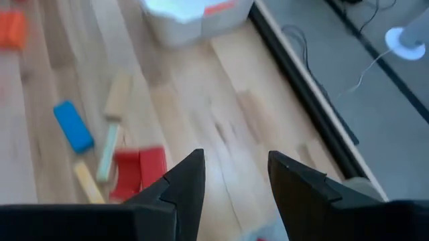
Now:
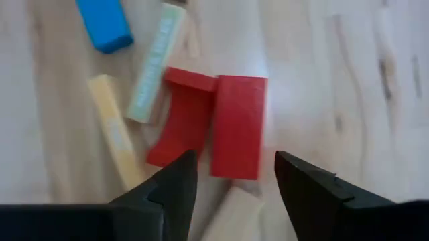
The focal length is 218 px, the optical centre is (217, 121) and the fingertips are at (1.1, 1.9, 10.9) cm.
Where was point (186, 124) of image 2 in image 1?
[129, 176]
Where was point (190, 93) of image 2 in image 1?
[128, 161]
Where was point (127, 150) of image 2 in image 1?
[98, 196]
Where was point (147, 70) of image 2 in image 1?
[104, 154]
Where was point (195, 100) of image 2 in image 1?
[131, 165]
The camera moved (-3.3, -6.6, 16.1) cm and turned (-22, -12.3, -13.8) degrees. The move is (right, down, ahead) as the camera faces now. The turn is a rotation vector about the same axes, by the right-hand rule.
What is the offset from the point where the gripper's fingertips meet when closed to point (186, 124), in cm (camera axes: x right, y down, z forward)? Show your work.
Match in image 1: (129, 176)
Lens distortion: small
With the camera's turn undone = (129, 176) rotated by (22, 12.3, 13.8) degrees = (180, 75)
Disparity in y = 75 - 124 = -49 px
Pixels from centre = 75 - 121 = -46 px
Depth = (focal length * move down - pixels from centre * move ahead) / disparity = (218 * (-6.6) - (-46) * 16.1) / (-49) = (-1438.8 - (-740.6)) / (-49) = -698.2 / (-49) = 14.2 cm
Right of the camera = (x - centre x) * depth / focal length = (186 - 217) * 14.2 / 218 = -2.0 cm
Down from the camera = (y - centre y) * depth / focal length = (124 - 121) * 14.2 / 218 = 0.2 cm
Offset = (right, down, depth) - fingertips = (-2.0, 0.2, 14.2) - (1.1, 1.9, 10.9) = (-3.1, -1.7, 3.3) cm
Between the fingers? no
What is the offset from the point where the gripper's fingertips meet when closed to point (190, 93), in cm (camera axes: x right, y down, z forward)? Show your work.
Match in image 1: (128, 161)
Lens distortion: small
With the camera's turn undone = (128, 161) rotated by (22, 12.3, 13.8) degrees = (181, 61)
Disparity in y = 61 - 93 = -32 px
Pixels from centre = 61 - 121 = -60 px
Depth = (focal length * move down - pixels from centre * move ahead) / disparity = (218 * (-6.6) - (-60) * 16.1) / (-32) = (-1438.8 - (-966)) / (-32) = -472.8 / (-32) = 14.8 cm
Right of the camera = (x - centre x) * depth / focal length = (190 - 217) * 14.8 / 218 = -1.8 cm
Down from the camera = (y - centre y) * depth / focal length = (93 - 121) * 14.8 / 218 = -1.9 cm
Offset = (right, down, depth) - fingertips = (-1.8, -1.9, 14.8) - (1.1, 1.9, 10.9) = (-2.9, -3.8, 3.9) cm
Between the fingers? no
